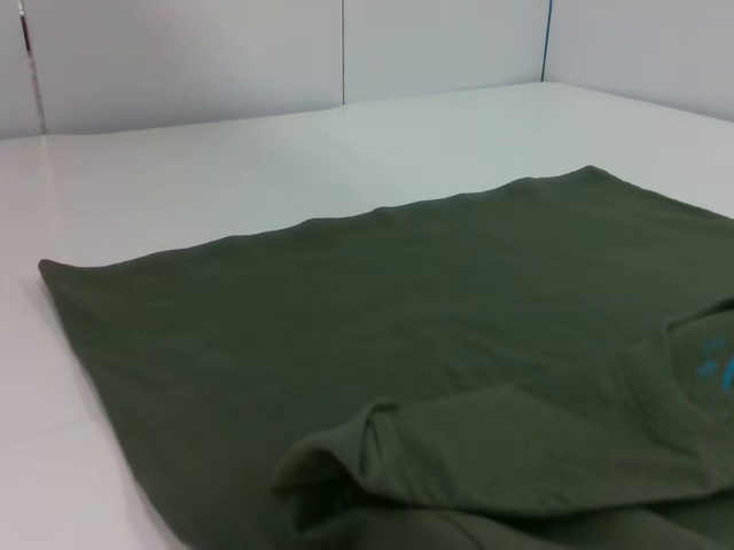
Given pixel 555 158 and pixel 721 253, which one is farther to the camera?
pixel 555 158

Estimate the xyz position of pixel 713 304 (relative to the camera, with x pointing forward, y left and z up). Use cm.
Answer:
(44.9, -22.6, -1.6)

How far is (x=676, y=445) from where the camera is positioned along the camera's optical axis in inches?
12.82

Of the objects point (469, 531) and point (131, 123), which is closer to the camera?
point (469, 531)

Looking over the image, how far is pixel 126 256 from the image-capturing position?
20.48 inches

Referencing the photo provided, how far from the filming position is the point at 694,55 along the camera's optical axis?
0.967 meters

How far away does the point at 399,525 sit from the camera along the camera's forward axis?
277mm

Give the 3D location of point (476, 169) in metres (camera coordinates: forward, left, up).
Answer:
(0.725, -0.122, 0.115)

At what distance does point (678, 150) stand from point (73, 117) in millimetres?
700

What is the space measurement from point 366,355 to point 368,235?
0.179 metres

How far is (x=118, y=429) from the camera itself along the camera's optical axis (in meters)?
0.334

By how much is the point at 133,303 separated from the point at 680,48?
0.862 meters

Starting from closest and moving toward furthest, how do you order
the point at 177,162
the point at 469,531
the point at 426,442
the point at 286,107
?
the point at 469,531
the point at 426,442
the point at 177,162
the point at 286,107

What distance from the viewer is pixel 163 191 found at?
658 millimetres

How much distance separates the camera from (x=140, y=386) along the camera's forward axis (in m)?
0.366

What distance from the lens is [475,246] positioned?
535 millimetres

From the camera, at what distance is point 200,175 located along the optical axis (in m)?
0.704

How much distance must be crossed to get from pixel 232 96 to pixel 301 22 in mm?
134

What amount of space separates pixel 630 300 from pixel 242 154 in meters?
0.467

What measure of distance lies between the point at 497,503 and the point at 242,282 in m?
0.253

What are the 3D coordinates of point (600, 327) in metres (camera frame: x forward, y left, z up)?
(0.425, -0.146, -0.029)

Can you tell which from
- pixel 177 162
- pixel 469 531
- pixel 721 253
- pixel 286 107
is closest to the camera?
pixel 469 531

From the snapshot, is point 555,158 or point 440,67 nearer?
point 555,158
